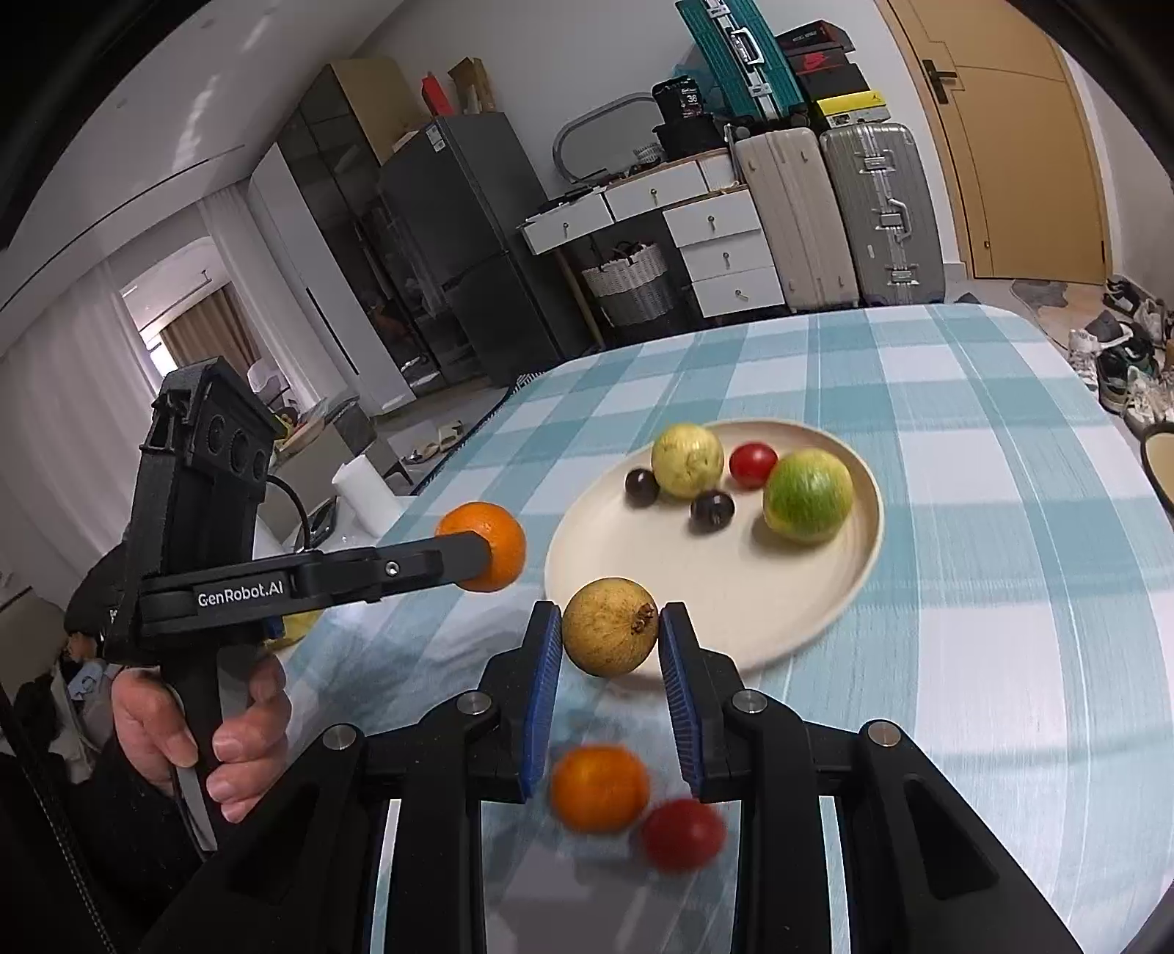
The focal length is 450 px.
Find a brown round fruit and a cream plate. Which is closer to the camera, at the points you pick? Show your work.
Brown round fruit: at (609, 621), depth ~ 11.3 cm
Cream plate: at (760, 594), depth ~ 22.1 cm
Depths: 11.3 < 22.1
Closer to the camera: brown round fruit
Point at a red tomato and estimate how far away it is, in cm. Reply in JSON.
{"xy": [682, 833], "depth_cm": 12.6}
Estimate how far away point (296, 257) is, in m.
2.320
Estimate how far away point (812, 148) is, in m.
1.028
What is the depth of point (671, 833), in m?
0.127
